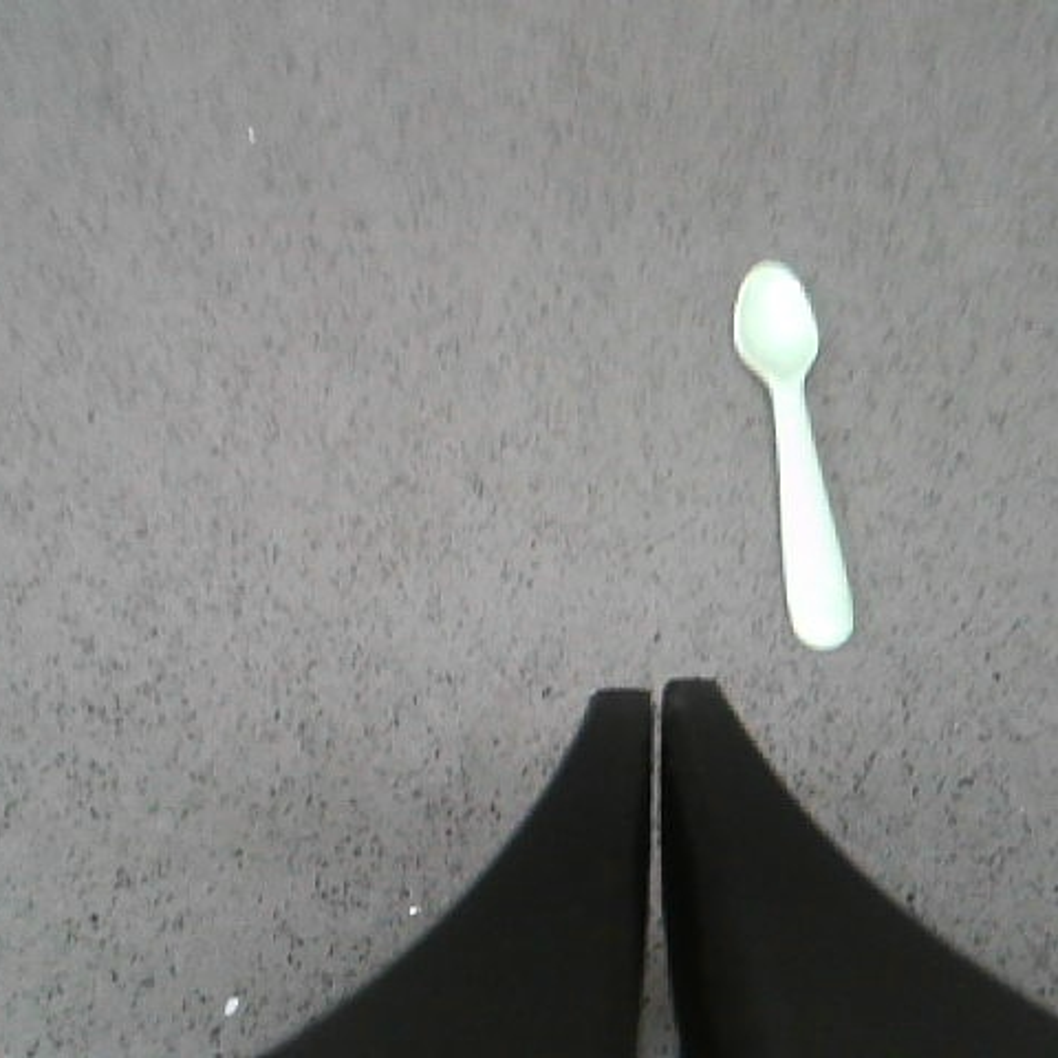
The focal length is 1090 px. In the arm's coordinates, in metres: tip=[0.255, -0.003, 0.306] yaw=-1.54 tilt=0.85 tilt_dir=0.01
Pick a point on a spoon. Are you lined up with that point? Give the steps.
Spoon: at (774, 325)
Where the gripper would land if it went straight down: (612, 939)
Error right in the picture ≈ 0.060 m
Error up in the picture ≈ 0.218 m
Picture right, in the arm's axes = (cos(yaw), sin(yaw)) = (cos(-1.54), sin(-1.54)) = (0.031, -1.000)
Picture up, in the arm's axes = (-sin(yaw), cos(yaw)) = (1.000, 0.031)
Move = error right × picture right + error up × picture up = 0.060 × (0.031, -1.000) + 0.218 × (1.000, 0.031) = (0.220, -0.053) m
New position = tip + move = (0.255, -0.003) + (0.220, -0.053) = (0.475, -0.056) m
Distance to move = √(0.220² + (-0.053)²) = 0.226 m
Lined up (within 0.02 m)? 0.226 ≥ 0.02, so no
